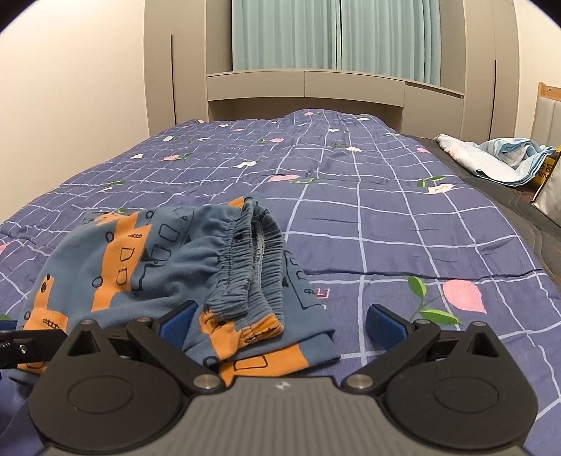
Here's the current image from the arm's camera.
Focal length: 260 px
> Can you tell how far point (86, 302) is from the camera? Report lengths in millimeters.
Around 139 millimeters.
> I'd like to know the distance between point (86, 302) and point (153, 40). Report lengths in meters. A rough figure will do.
Roughly 2.20 meters.
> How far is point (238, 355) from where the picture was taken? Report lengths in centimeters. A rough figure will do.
Somewhere near 13 centimeters.
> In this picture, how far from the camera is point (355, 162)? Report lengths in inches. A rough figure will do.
18 inches from the camera.
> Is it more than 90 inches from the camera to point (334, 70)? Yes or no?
No
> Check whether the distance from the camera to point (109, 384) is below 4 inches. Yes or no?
Yes
